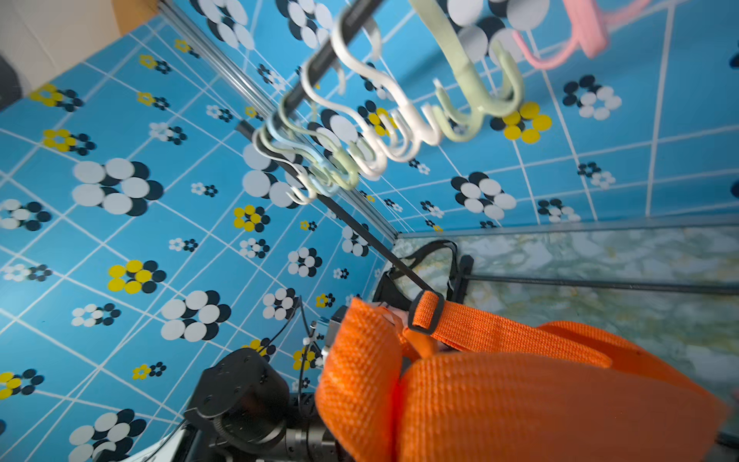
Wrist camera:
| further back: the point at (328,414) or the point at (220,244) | The point at (220,244) |
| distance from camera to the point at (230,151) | 751 millimeters |
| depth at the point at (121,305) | 604 millimeters |
